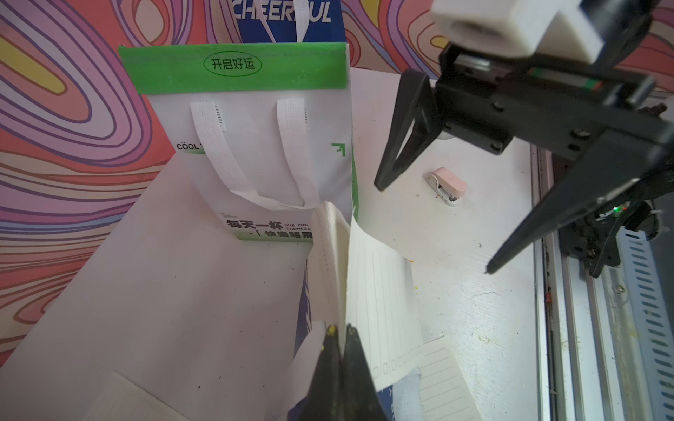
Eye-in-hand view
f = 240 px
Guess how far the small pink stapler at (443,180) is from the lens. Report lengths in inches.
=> ~15.6 in
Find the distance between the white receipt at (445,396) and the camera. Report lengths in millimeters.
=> ~289 mm
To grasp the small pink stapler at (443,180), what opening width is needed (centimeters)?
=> ~4.2 cm
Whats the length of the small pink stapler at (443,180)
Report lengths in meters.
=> ~0.062 m
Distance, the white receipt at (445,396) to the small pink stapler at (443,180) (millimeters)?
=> ~286 mm
